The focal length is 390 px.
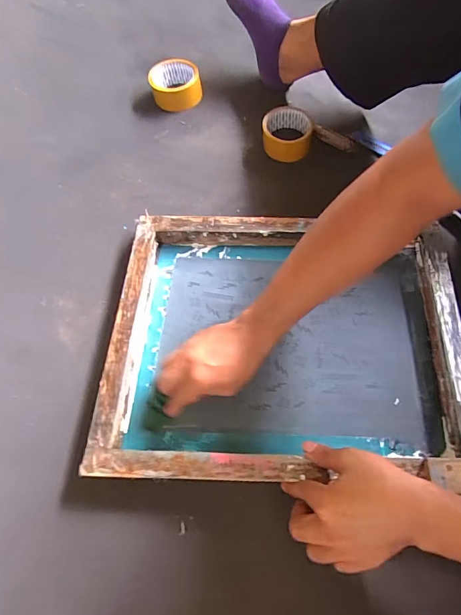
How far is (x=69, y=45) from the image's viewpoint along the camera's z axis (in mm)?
853

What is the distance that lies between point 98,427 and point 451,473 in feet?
1.315

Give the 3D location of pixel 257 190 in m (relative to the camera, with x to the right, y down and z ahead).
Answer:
(0.048, -0.204, 0.641)

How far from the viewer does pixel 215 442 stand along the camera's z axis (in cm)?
50.4

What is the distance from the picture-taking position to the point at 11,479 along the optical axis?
519 mm

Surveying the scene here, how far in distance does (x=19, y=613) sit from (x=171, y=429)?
0.231 meters

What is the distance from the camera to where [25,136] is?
2.330ft

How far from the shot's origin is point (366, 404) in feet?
1.619

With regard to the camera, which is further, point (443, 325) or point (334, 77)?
point (334, 77)

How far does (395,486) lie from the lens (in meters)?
0.372

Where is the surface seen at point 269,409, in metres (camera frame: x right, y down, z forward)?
(0.053, 0.127, 0.509)

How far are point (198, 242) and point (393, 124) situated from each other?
0.427 meters

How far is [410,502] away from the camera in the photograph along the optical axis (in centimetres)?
36.3

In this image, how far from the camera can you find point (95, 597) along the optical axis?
45.8cm

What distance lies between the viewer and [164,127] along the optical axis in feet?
2.327

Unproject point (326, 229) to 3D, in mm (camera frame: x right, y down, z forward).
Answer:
(103, -85, 396)

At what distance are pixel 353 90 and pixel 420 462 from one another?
1.881ft

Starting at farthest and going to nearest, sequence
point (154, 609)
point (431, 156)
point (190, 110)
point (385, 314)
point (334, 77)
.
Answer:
point (190, 110), point (334, 77), point (385, 314), point (154, 609), point (431, 156)

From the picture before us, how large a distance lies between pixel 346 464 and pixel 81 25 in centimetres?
102.5

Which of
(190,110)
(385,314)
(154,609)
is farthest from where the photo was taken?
(190,110)

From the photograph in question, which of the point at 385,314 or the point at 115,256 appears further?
the point at 115,256

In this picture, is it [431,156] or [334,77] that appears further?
[334,77]

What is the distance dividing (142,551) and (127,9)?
106.3 centimetres
